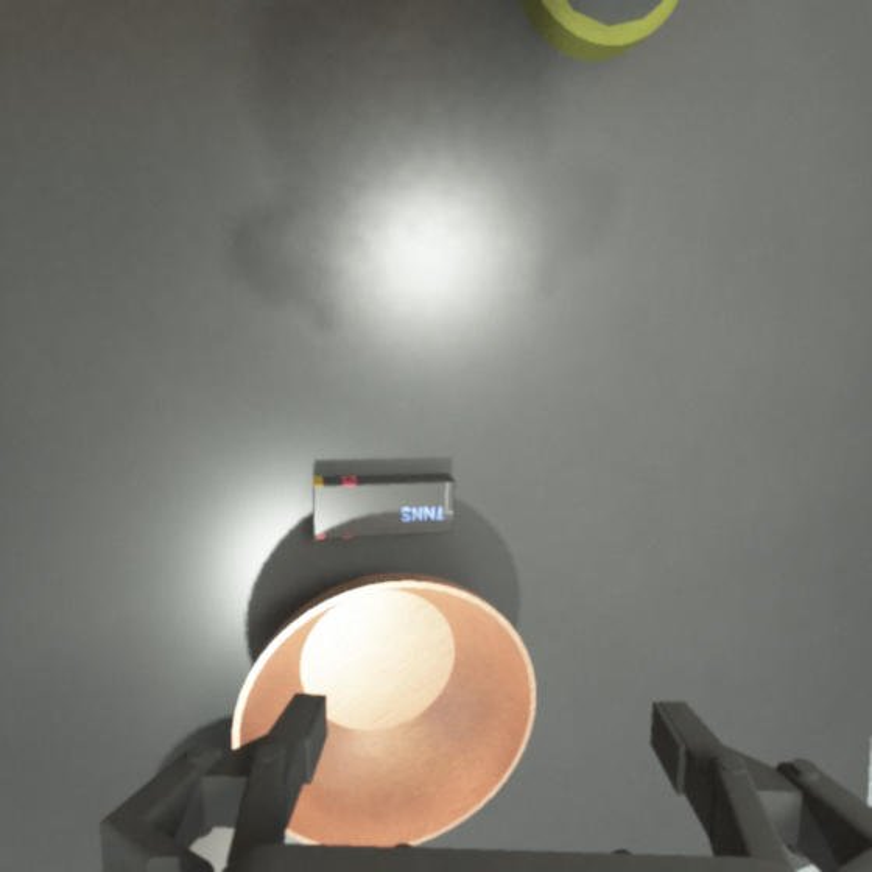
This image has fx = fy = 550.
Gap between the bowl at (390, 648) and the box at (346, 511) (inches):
0.8
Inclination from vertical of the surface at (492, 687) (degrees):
31
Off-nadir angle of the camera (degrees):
17
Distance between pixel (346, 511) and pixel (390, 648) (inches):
3.7
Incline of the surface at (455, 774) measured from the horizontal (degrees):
66
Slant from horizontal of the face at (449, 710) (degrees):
50
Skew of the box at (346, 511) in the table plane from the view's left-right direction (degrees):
2
